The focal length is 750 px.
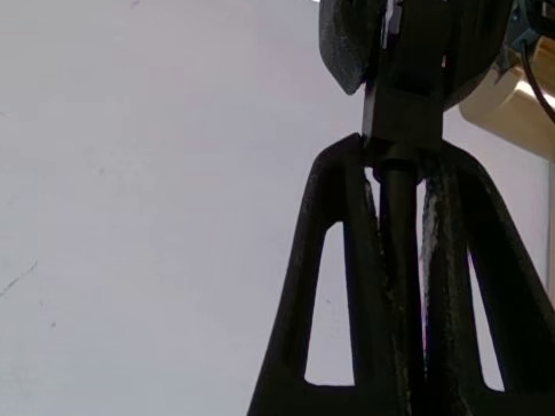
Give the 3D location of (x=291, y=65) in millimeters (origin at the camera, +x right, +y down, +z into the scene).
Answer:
(10, -118, 615)

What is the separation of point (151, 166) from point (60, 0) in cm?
15.3

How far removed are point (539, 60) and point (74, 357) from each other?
0.39 m

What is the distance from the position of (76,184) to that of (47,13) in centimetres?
14.4

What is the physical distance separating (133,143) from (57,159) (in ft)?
0.17

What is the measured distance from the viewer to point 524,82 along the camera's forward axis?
0.56 metres

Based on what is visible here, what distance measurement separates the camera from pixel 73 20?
0.56m

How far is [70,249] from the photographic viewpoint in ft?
1.56

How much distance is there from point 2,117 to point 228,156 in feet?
0.50

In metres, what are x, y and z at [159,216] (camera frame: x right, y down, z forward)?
(-0.080, 0.005, 0.508)

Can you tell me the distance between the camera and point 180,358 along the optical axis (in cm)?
46.6

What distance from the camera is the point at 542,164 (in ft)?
2.15

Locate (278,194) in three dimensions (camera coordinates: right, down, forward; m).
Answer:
(0.000, -0.011, 0.549)

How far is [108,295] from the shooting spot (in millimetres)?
470

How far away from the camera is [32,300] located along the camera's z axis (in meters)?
0.45

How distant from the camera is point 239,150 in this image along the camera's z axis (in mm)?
555

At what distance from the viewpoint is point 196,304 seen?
48.6 cm
